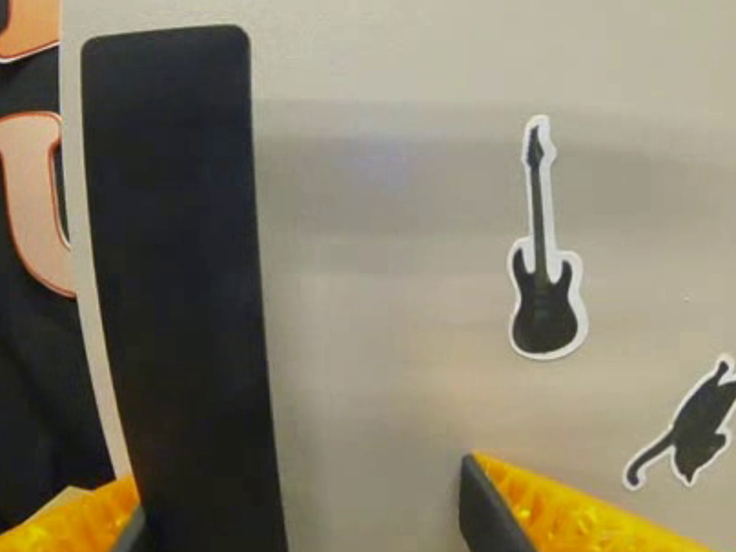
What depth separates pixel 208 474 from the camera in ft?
0.408

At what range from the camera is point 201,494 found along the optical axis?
125 millimetres

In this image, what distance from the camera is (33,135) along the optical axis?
0.797 metres

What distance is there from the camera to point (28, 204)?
2.742 ft

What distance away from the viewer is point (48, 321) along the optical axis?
0.898 metres
